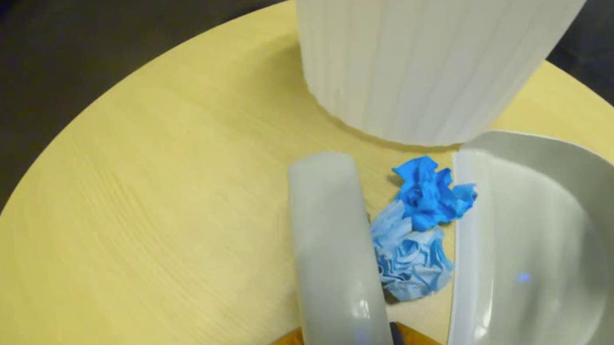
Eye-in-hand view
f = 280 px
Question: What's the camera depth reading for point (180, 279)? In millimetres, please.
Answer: approximately 156 mm

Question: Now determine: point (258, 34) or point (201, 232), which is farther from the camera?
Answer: point (258, 34)

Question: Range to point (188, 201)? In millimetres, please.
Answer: approximately 183 mm

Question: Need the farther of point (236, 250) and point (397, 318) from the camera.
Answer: point (236, 250)

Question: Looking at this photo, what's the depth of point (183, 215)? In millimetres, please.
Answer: approximately 178 mm

